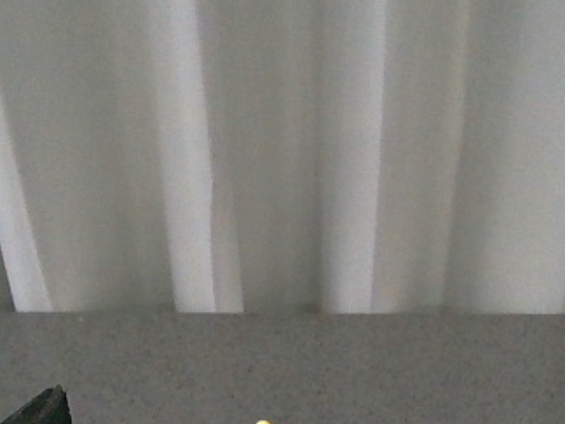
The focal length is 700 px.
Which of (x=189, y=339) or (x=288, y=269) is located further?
(x=288, y=269)

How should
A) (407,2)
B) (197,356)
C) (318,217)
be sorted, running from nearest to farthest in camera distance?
(407,2), (197,356), (318,217)

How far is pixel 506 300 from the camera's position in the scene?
65.0cm

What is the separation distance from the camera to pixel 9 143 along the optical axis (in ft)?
1.859

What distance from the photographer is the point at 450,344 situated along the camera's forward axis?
23.39 inches

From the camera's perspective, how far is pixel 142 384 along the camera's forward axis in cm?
55.3

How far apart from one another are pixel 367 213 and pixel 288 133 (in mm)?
96

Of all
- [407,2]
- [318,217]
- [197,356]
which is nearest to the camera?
[407,2]

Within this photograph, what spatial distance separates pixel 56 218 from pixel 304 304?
0.246 metres

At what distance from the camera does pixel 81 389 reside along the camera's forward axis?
54.8cm

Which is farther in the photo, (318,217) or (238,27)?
(318,217)

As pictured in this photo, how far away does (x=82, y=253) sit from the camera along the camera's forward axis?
648mm

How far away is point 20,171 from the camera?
1.905ft

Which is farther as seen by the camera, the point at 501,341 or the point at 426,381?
the point at 501,341

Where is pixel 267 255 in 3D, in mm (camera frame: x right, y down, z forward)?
(-14, 41, 649)

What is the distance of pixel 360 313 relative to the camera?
63.8 centimetres

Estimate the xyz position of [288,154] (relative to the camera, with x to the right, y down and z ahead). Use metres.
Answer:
(0.005, -0.050, 0.612)

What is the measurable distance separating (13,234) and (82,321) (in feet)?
0.325

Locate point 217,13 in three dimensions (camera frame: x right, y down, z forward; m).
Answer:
(-0.049, -0.148, 0.531)

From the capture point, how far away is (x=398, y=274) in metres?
0.638

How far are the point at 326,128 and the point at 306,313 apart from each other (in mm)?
172

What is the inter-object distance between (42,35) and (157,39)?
91mm

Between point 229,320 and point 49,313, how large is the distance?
0.168 metres
